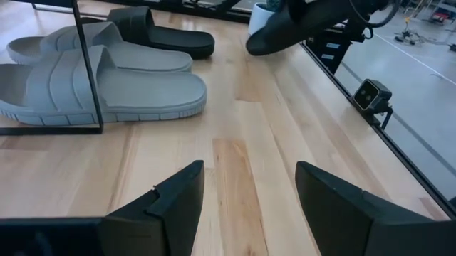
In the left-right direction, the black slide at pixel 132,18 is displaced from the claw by twenty centimetres left.
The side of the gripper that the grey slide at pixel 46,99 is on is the left.
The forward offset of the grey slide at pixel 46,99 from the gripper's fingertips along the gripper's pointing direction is fourteen centimetres.
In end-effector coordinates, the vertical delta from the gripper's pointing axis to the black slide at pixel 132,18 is eleven centimetres up.
